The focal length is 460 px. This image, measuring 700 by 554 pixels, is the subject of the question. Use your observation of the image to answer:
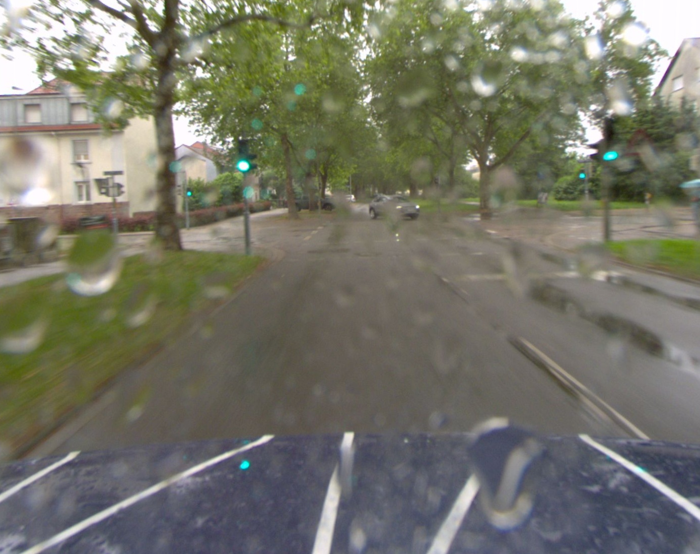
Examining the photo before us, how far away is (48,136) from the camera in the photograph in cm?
3171

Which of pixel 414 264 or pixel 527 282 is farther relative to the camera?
pixel 414 264

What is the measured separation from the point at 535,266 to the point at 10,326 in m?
9.62

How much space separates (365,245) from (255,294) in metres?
7.82

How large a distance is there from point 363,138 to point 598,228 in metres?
32.1

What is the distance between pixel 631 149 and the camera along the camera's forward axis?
10680mm

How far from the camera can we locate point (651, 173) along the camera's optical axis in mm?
36468

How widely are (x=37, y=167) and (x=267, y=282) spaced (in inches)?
1244

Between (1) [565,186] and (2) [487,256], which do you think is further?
(1) [565,186]

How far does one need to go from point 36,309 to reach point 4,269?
8249 millimetres

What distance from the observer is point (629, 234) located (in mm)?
16392

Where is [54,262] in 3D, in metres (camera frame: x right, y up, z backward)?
(-10.24, 0.55, -15.97)

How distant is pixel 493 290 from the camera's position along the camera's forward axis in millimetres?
8140

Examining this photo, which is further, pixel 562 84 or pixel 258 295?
pixel 562 84

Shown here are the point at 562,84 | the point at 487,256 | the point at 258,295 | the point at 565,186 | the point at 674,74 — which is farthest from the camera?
the point at 565,186

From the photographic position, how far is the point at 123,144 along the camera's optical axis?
32056 millimetres

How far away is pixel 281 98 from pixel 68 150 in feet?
55.0

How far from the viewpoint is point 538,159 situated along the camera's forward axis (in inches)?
2446

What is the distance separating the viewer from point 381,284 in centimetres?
905

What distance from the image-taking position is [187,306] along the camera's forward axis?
6.96 metres

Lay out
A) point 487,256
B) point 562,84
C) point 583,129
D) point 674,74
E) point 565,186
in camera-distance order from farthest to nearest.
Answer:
point 565,186, point 674,74, point 583,129, point 562,84, point 487,256

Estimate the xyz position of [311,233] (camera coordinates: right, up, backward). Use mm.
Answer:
(-1836, 2132, -21855)

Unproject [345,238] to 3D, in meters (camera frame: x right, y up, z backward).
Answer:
(-0.19, 1.61, -18.51)
